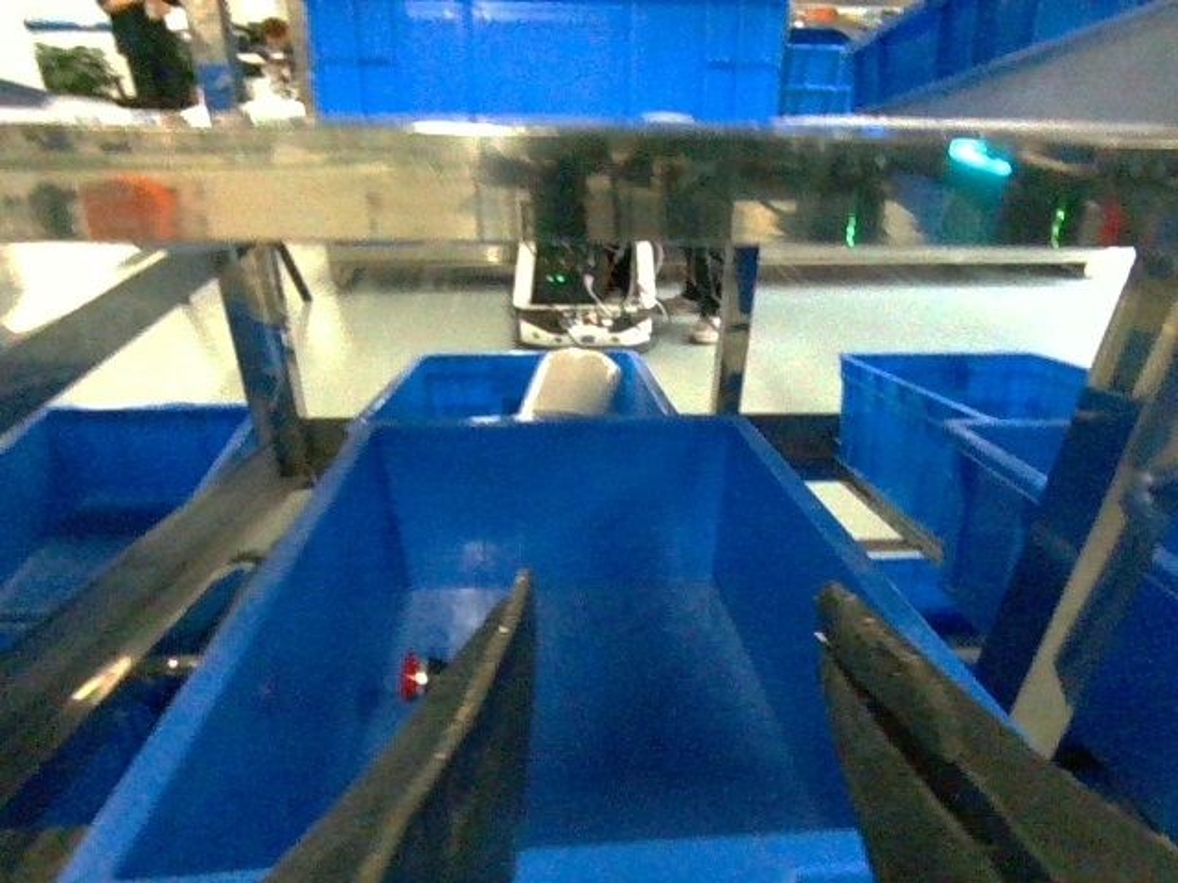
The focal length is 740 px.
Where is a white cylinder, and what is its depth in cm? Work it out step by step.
Position in the image: (575, 381)
Endpoints: (531, 384), (617, 384)
Apparent size = 617 - 531 = 86 px
Physical size ≈ 12.0 cm
Depth = focal length · physical size / apparent size = 740 · 12.0 / 86 = 103.3 cm
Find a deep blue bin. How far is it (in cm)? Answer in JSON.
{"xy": [681, 552], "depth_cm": 73.8}
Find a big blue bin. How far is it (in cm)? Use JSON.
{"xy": [464, 385], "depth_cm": 112.3}
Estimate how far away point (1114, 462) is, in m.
0.34
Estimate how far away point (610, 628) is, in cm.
67.9
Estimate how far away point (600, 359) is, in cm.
105.1
